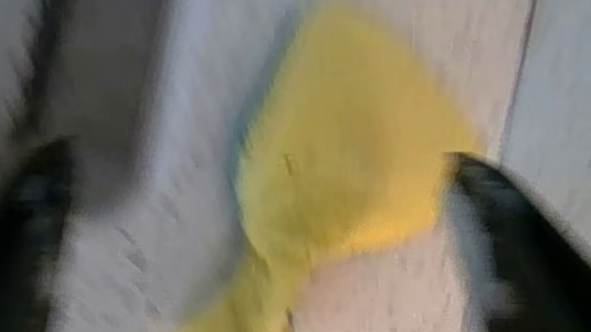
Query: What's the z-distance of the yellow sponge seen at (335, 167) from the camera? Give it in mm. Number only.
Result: 181
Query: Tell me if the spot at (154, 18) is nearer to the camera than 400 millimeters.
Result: yes
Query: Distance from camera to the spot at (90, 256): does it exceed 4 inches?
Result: yes
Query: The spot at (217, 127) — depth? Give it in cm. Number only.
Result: 19.2
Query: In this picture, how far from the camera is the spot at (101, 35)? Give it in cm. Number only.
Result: 18.3
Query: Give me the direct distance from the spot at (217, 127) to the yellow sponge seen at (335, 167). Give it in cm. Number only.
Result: 3.4
